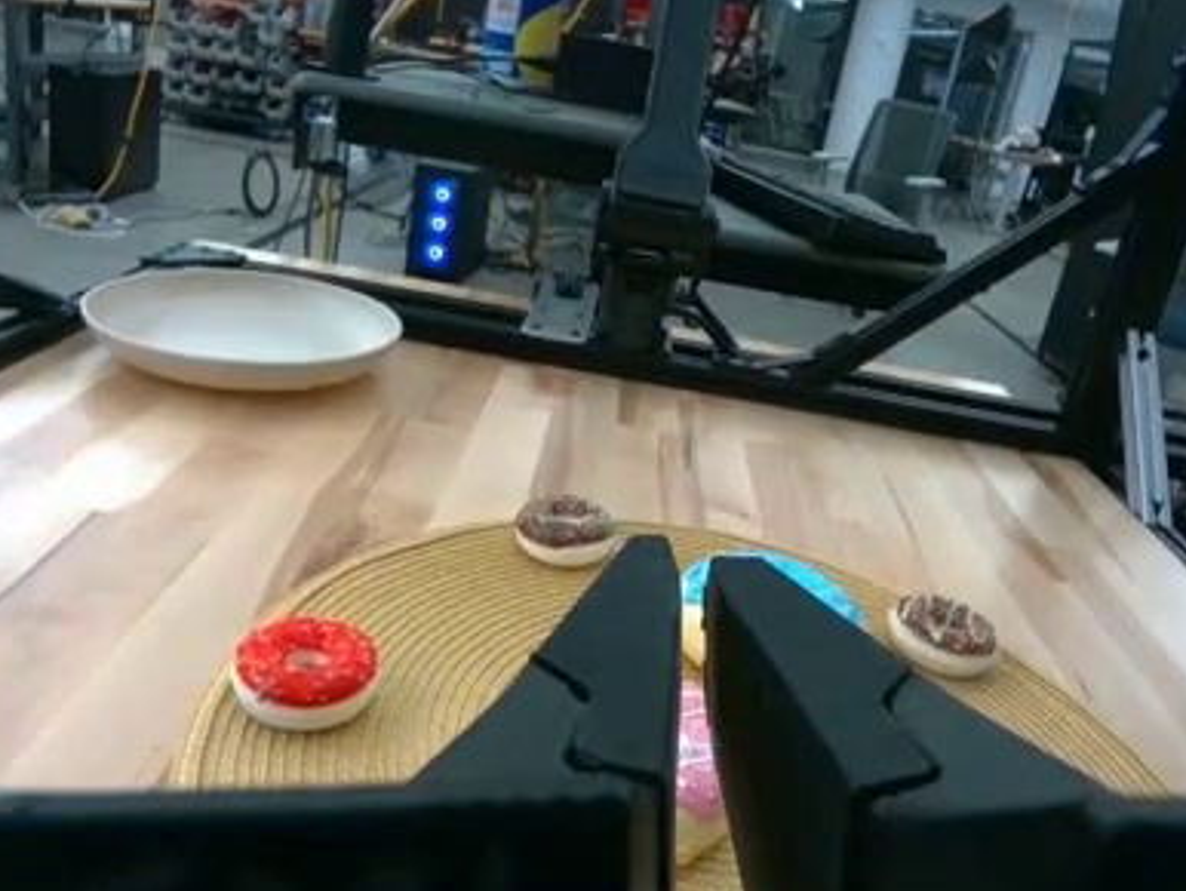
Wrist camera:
Operator: What does the red donut at (305, 659) measure across (m)? Leave out the unit.
Robot: 0.046
Operator: The red donut at (305, 659) is how far from the camera (m)? Leave out the unit.
Robot: 0.335
